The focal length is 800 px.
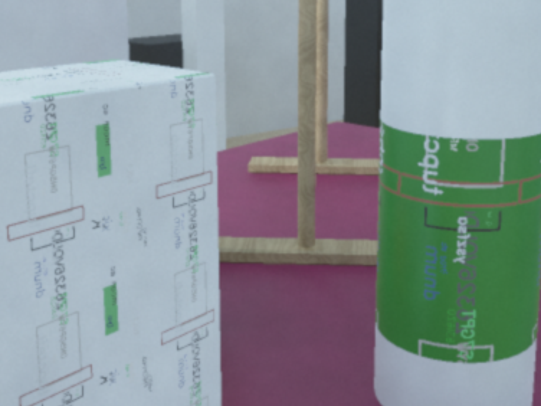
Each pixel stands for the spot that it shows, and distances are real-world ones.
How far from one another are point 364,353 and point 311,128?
0.188m

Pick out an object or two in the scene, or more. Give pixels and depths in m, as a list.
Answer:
- bottle (465, 140): 0.369 m

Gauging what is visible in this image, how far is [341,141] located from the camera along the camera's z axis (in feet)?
3.406

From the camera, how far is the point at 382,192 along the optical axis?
41.6cm

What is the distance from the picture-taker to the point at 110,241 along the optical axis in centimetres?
26.9

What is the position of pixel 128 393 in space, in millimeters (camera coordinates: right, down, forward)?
(-48, 65, 290)

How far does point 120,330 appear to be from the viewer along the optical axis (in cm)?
28.1

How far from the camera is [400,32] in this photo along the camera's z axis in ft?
1.233

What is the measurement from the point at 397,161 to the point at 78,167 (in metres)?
0.187

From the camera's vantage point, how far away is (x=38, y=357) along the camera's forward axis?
259 millimetres

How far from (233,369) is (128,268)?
0.223m

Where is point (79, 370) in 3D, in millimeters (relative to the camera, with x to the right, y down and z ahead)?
(-61, 54, 272)

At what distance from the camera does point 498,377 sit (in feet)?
1.338

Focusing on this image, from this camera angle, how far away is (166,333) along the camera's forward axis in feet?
0.974
